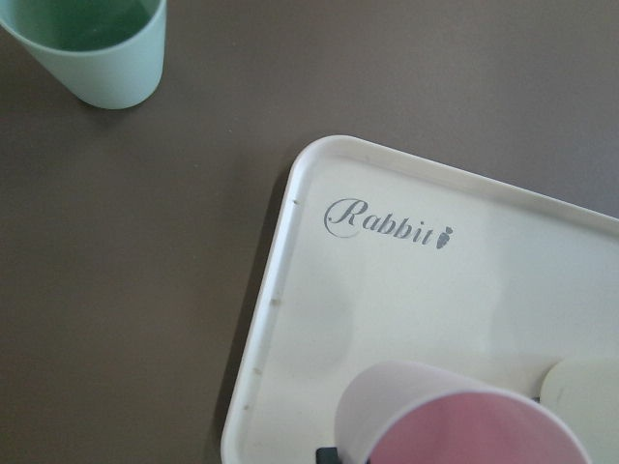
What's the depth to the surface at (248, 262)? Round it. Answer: roughly 27 cm
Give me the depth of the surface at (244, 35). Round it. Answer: roughly 29 cm
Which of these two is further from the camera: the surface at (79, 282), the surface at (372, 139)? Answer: the surface at (372, 139)
